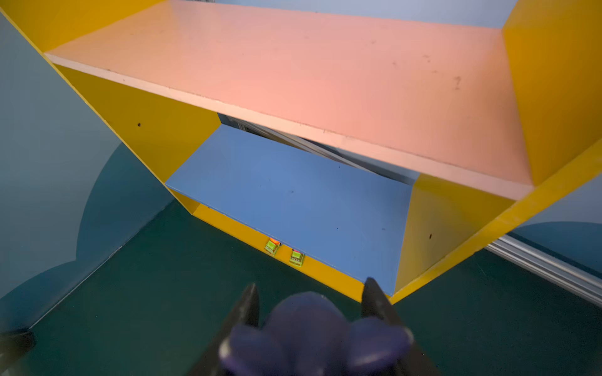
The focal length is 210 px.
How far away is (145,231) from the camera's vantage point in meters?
0.569

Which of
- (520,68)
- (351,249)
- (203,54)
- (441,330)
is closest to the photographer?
(520,68)

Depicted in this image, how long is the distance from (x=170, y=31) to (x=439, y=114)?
1.065 feet

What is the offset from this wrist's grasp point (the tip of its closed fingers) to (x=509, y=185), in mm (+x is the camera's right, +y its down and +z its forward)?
(109, -46, 16)

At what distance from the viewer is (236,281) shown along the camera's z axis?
1.576 ft

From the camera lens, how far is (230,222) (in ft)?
1.837

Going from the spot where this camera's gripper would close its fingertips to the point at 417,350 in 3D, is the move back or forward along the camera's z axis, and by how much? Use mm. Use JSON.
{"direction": "back", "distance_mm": 35}

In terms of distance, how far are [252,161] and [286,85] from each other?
33.9 cm

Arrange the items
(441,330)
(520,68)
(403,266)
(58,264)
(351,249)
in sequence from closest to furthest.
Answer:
1. (520,68)
2. (403,266)
3. (351,249)
4. (441,330)
5. (58,264)

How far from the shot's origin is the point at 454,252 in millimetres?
175

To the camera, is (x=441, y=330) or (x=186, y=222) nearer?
(x=441, y=330)

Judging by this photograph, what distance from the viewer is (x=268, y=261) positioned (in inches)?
19.79

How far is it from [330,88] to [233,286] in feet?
1.504

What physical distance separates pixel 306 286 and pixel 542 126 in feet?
1.472

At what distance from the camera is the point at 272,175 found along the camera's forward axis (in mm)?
473

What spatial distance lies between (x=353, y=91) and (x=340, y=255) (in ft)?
0.896

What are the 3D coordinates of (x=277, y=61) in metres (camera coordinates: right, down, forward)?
(-0.023, -0.104, 0.205)

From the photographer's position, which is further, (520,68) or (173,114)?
(173,114)

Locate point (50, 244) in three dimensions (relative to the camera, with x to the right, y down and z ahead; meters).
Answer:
(-0.537, 0.136, 0.451)

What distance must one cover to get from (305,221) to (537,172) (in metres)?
0.326

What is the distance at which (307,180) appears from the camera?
1.506ft

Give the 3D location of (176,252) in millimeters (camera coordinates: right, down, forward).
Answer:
(-315, 178, 529)

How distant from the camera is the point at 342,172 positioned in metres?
0.469

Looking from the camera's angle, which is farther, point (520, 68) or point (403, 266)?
point (403, 266)

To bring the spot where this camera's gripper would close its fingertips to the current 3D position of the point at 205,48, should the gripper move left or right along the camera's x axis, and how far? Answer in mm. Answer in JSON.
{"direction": "left", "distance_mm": 106}

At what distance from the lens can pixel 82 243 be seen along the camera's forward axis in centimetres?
49.6

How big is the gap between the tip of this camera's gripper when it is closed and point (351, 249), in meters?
0.293
